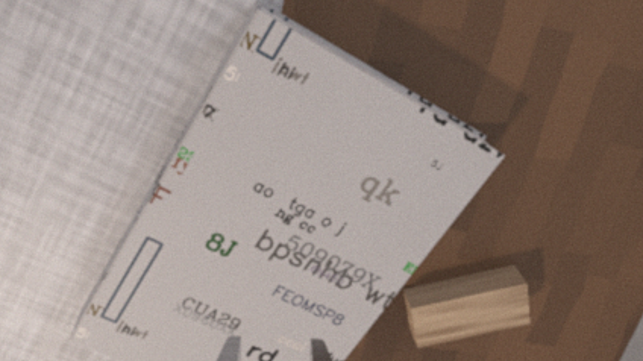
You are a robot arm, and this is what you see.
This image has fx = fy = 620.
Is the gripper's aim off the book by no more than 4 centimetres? No
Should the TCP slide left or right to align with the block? Right
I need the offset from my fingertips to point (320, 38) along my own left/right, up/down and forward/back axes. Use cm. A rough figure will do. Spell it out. Right: two centimetres, up: one centimetre, forward: twenty-three centimetres
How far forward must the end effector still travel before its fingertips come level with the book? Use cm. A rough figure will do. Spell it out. Twenty centimetres
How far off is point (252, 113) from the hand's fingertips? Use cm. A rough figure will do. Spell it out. Twenty centimetres
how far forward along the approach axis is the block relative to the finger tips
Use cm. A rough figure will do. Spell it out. Twenty-two centimetres
